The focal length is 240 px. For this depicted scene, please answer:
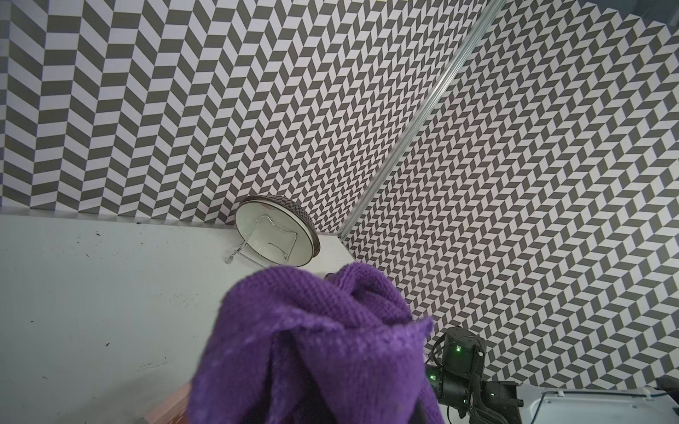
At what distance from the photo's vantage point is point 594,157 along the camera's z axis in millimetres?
571

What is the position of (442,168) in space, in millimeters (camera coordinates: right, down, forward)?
(310, -149, 783)

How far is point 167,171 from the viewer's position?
477 millimetres

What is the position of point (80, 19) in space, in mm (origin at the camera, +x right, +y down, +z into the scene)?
(-340, -235, 301)

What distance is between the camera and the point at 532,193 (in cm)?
63.8

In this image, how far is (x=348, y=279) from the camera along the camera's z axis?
0.262 ft

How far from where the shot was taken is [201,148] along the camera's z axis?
489mm

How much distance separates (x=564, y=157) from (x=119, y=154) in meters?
0.969

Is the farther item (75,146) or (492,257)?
(492,257)

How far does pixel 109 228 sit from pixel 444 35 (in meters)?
0.939

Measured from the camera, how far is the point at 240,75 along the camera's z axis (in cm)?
44.6

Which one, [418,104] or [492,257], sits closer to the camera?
[492,257]

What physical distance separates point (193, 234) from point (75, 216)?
190 mm

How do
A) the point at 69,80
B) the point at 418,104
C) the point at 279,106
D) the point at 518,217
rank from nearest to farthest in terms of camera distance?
the point at 69,80 < the point at 279,106 < the point at 518,217 < the point at 418,104

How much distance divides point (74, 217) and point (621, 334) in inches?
45.09

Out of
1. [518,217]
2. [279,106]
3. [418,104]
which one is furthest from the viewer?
[418,104]

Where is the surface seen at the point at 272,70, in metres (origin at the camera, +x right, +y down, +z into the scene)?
(-0.153, -0.275, 0.475)

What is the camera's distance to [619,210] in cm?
54.4

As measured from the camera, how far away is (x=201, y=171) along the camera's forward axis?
519 mm

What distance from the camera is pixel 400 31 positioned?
595mm

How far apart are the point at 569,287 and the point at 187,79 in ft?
3.031

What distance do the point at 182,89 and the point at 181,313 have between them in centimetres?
36.2

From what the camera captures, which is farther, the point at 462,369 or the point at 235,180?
the point at 235,180
